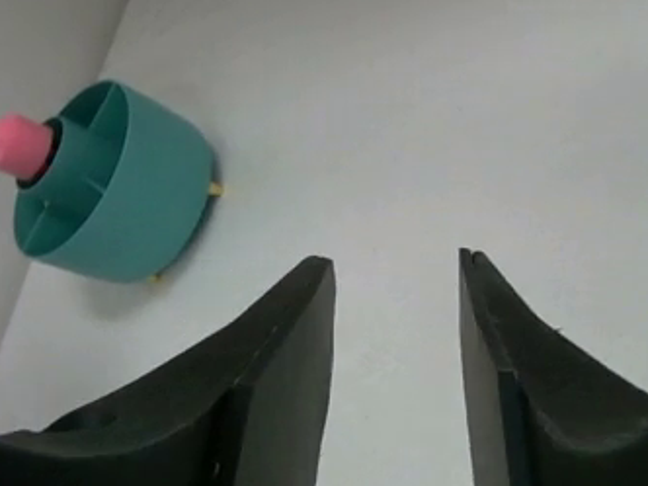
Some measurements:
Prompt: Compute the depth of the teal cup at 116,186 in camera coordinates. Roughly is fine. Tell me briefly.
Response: It's about 22 inches away.

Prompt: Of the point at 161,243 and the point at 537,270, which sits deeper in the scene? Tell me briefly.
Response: The point at 161,243, I'd say.

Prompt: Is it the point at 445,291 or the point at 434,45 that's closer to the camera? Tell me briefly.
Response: the point at 445,291

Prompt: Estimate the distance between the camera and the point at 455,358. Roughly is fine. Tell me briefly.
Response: It's 17 inches away.

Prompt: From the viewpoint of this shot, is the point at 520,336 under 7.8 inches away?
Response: Yep

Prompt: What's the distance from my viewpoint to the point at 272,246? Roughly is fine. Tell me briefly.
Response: Depth: 22 inches.

